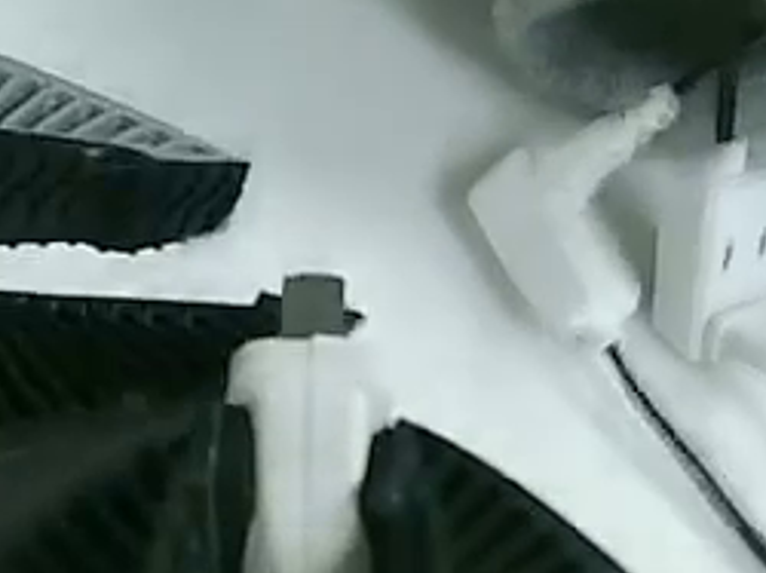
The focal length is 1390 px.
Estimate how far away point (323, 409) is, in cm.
13.5
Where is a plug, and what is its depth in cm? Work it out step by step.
Location: (531, 203)
Edges: (567, 138), (637, 308)
Size in pixels = sqrt((637 - 567)**2 + (308 - 138)**2) = 184 px
Real size ~ 4.9 cm
Depth = focal length * real size / size in pixels = 1390 * 4.9 / 184 = 37.0 cm
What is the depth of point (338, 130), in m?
0.415
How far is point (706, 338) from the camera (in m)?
0.382
